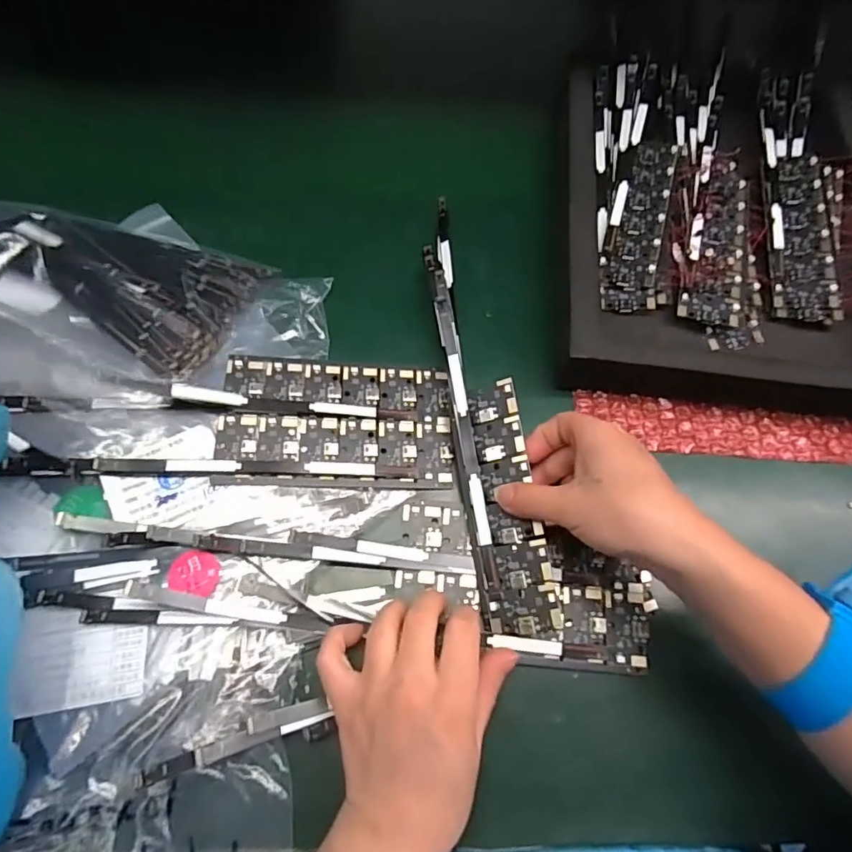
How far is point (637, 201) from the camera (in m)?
0.351
